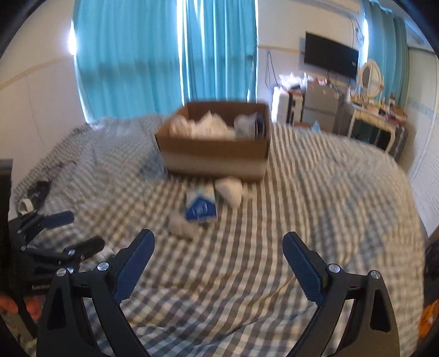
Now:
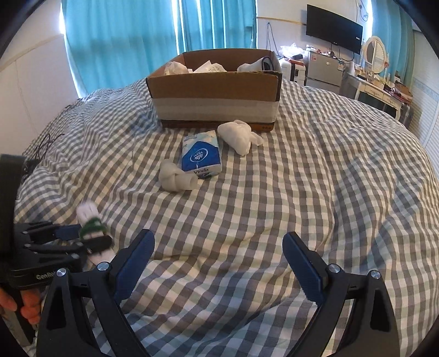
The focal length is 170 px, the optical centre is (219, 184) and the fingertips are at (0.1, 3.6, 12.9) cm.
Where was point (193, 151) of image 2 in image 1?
[195, 205]
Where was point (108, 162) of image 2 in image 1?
[123, 204]
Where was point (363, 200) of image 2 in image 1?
[332, 245]
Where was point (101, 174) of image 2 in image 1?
[117, 214]
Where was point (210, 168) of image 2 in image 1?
[208, 217]
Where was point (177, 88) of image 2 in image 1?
[182, 148]
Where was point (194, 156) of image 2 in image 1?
[195, 209]
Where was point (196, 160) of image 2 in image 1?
[197, 214]
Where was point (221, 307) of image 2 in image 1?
[214, 320]
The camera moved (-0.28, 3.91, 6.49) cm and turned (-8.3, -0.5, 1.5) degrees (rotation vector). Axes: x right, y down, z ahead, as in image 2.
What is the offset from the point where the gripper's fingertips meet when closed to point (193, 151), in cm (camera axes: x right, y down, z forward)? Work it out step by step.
In image 1: (195, 205)
Lens distortion: small
With the camera's turn undone = (195, 205) rotated by (8.3, 0.5, -1.5) degrees = (197, 181)
Shift in y = 181 - 151 = 30 px
Pixels from centre = 181 - 184 = -3 px
Depth = (focal length * move down - pixels from centre * move ahead) / shift = (170 * 3.91 - (-3) * 6.49) / 30 = (664.7 - (-19.47)) / 30 = 684.17 / 30 = 22.8 cm
Right of the camera = (x - centre x) * depth / focal length = (193 - 219) * 22.8 / 170 = -3.5 cm
Down from the camera = (y - centre y) * depth / focal length = (151 - 184) * 22.8 / 170 = -4.4 cm
From the fingertips = (right, down, depth) - fingertips = (-3.5, -4.4, 22.8) - (0.1, 3.6, 12.9) = (-3.6, -8.0, 9.9) cm
Between the fingers? no
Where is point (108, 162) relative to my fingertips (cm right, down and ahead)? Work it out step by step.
In image 1: (123, 204)
Lens distortion: too large to triangulate
Depth ~ 23.4 cm
Right of the camera ~ -18.2 cm
Down from the camera ~ -3.7 cm
From the fingertips = (right, down, depth) - fingertips = (-18.2, -3.7, 23.4) - (0.1, 3.6, 12.9) = (-18.3, -7.3, 10.5) cm
Between the fingers? no
